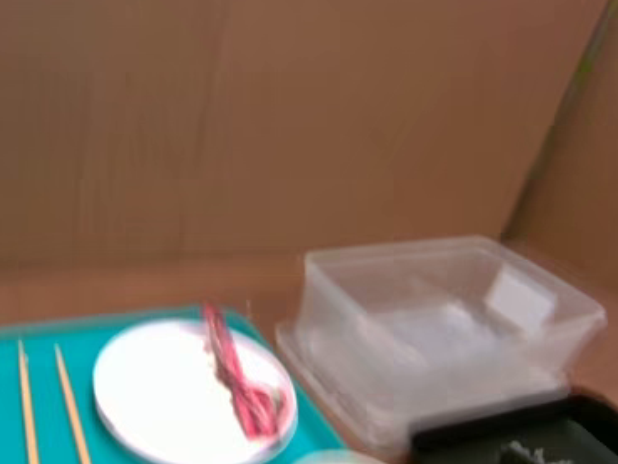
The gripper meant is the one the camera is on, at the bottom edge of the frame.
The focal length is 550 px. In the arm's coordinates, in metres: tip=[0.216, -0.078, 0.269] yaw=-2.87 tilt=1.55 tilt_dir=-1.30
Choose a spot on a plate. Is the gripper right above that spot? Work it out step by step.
Plate: pixel (163, 402)
Spot straight below the gripper: below the picture
Gap right in the picture: about -0.011 m
Gap up in the picture: about 0.309 m
Picture right, in the arm's axes = (cos(yaw), sin(yaw)) = (cos(-2.87), sin(-2.87)) = (-0.963, -0.268)
Picture up, in the arm's axes = (-sin(yaw), cos(yaw)) = (0.268, -0.963)
Move = gap right * picture right + gap up * picture up = -0.011 * (-0.963, -0.268) + 0.309 * (0.268, -0.963) = (0.093, -0.295) m
Target = tip + move = (0.216, -0.078) + (0.093, -0.295) = (0.309, -0.373) m
Length of the move = sqrt(0.093^2 + (-0.295)^2) = 0.309 m
Lined up (within 0.02 m)? 0.309 >= 0.02, so no
